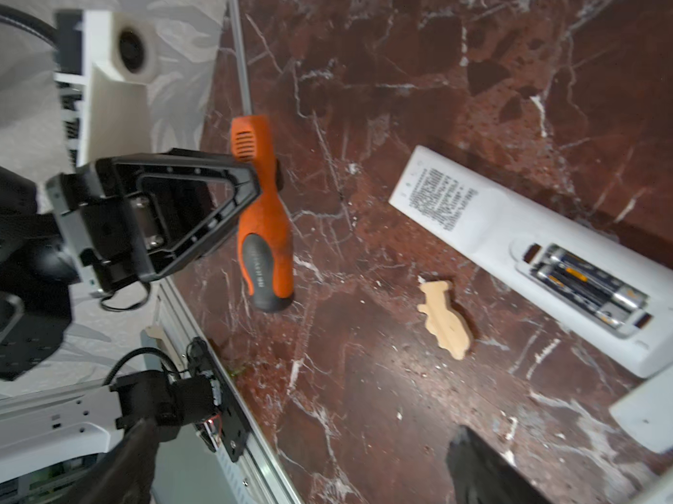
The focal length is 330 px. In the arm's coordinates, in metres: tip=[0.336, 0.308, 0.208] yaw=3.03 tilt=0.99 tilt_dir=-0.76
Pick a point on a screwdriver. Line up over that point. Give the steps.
Screwdriver: at (265, 238)
Spot straight below the gripper: (521, 344)
Gap right in the image ≈ -0.068 m
Gap up in the image ≈ 0.062 m
Image right, in the arm's axes = (cos(yaw), sin(yaw)) = (cos(3.03), sin(3.03)) = (-0.994, 0.111)
Image up, in the arm's axes = (-sin(yaw), cos(yaw)) = (-0.111, -0.994)
Move = gap right * image right + gap up * image up = -0.068 * (-0.994, 0.111) + 0.062 * (-0.111, -0.994) = (0.061, -0.069) m
Goal = tip + move = (0.336, 0.308) + (0.061, -0.069) = (0.397, 0.239) m
Distance to move = sqrt(0.061^2 + (-0.069)^2) = 0.092 m
Lined up before the move (within 0.02 m)? 0.092 >= 0.02, so no
